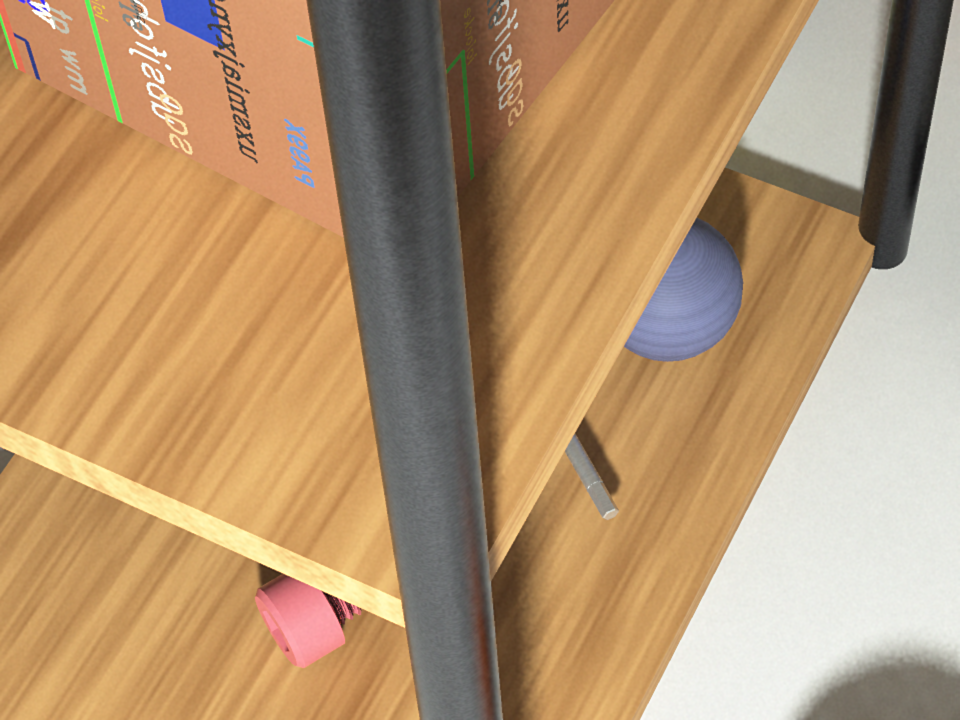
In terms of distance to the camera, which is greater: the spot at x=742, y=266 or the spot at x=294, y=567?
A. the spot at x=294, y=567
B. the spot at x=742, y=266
B
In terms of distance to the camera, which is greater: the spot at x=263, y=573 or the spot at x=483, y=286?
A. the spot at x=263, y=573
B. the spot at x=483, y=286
A
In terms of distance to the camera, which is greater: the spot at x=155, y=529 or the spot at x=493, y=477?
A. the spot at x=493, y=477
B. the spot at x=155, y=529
B
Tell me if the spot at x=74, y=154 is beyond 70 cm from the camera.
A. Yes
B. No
B
